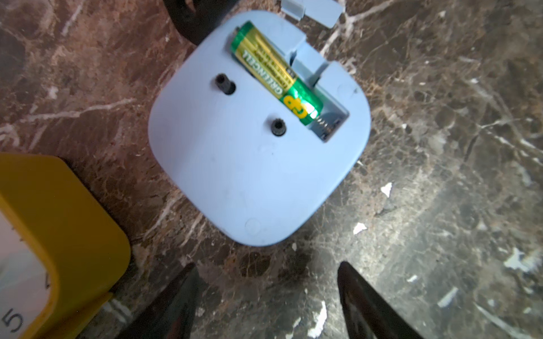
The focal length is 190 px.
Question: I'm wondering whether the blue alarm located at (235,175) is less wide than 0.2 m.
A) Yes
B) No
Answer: A

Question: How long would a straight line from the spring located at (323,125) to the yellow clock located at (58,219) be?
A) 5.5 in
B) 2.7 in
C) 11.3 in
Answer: A

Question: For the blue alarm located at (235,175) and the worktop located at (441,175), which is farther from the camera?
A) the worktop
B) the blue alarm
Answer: A

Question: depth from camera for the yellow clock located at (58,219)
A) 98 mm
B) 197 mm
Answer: A

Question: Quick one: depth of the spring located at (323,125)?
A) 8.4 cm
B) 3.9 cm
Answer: A

